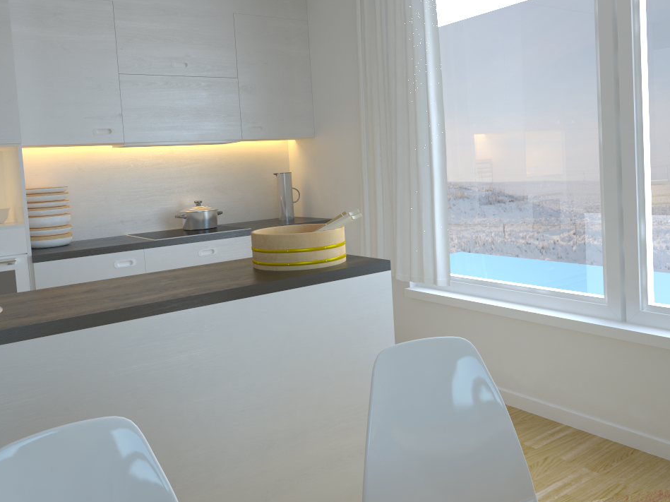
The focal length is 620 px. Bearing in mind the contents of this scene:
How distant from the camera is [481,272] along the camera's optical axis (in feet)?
11.7

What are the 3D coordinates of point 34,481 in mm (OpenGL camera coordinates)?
(-513, -391, -1096)

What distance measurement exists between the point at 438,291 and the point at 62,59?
101 inches

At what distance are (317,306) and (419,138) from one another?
1633 millimetres

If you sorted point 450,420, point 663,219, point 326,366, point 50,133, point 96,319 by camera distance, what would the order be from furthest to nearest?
point 50,133
point 663,219
point 326,366
point 96,319
point 450,420

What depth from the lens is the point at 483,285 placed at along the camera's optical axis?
354 centimetres

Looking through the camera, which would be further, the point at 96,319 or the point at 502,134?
the point at 502,134

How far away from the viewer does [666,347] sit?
103 inches

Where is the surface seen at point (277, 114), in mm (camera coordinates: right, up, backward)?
(-411, 966, -4376)

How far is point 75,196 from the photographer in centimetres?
401

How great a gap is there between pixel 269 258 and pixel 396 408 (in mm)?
1027

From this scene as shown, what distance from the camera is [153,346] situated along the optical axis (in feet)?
6.32

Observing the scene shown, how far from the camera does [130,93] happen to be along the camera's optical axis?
3.77 metres

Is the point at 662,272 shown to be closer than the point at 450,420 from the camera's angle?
No

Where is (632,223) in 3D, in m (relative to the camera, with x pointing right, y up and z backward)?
(1.31, 0.12, -2.76)

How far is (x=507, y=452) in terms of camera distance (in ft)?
5.00

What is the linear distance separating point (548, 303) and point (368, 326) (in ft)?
4.01

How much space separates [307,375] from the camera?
7.43 feet

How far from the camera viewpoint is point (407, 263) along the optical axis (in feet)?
12.3

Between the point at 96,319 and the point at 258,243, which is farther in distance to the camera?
the point at 258,243

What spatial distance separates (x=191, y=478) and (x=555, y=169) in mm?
2173

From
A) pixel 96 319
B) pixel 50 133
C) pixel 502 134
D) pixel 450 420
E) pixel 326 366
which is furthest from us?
pixel 50 133

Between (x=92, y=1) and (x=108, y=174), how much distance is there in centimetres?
109
